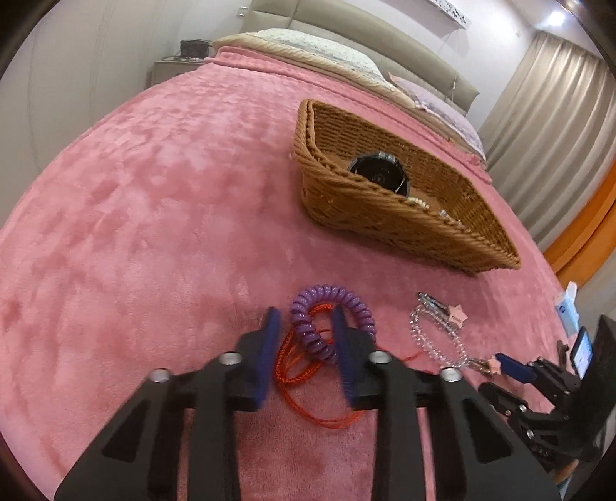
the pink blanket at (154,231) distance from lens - 128 millimetres
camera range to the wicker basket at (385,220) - 168 millimetres
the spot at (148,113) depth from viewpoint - 218 millimetres
